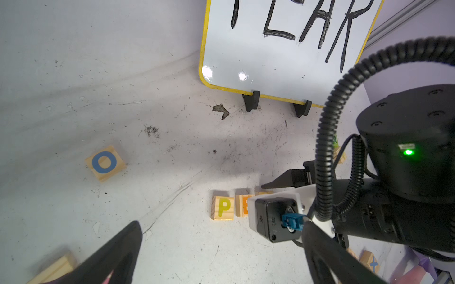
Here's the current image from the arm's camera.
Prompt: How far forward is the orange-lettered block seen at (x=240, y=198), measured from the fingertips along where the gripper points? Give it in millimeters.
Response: about 118 mm

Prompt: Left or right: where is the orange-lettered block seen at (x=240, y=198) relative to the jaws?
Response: right

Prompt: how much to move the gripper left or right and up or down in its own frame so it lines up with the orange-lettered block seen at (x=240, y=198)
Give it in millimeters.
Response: right by 26 mm and down by 97 mm

